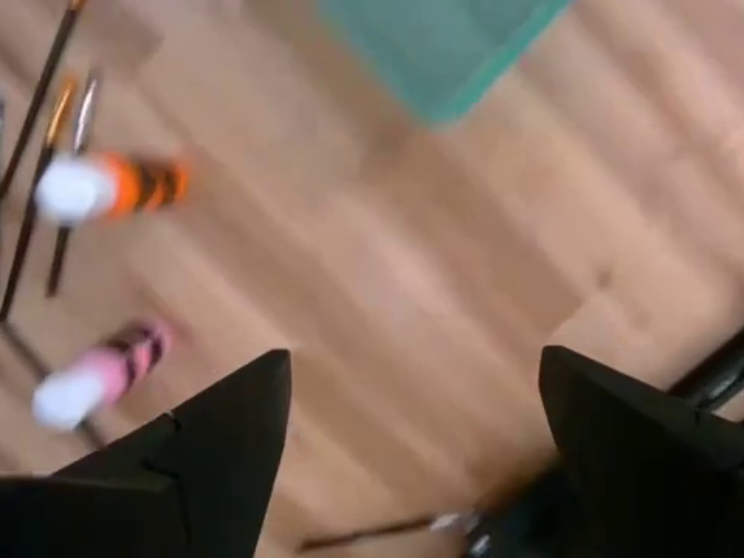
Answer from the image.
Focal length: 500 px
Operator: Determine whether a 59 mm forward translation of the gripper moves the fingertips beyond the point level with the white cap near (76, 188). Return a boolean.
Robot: false
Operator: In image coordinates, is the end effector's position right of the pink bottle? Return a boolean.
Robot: true
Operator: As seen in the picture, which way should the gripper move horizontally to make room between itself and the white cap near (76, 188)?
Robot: right
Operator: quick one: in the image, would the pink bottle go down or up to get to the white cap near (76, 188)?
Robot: up
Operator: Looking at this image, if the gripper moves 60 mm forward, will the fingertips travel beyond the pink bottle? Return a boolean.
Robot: false
